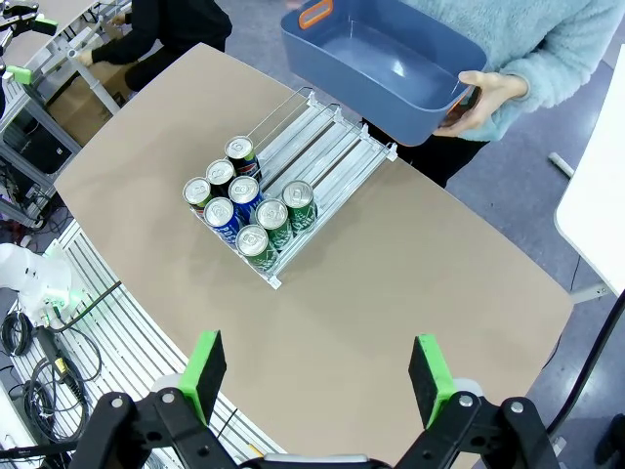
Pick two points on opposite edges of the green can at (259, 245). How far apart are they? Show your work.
Physical size ≈ 4.7 cm
Edges: (247, 258), (268, 237)
Apparent size = √((268 − 247)² + (258 − 237)²) = 30 px
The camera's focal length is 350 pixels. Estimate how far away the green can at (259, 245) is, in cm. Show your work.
Distance = focal length × physical size / apparent size = 350 × 4.7 / 30 = 54.8 cm
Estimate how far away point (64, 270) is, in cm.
80.7
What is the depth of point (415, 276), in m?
0.646
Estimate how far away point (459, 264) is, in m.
0.646
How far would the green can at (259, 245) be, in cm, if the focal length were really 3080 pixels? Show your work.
Distance = focal length × physical size / apparent size = 3080 × 4.7 / 30 = 482.5 cm
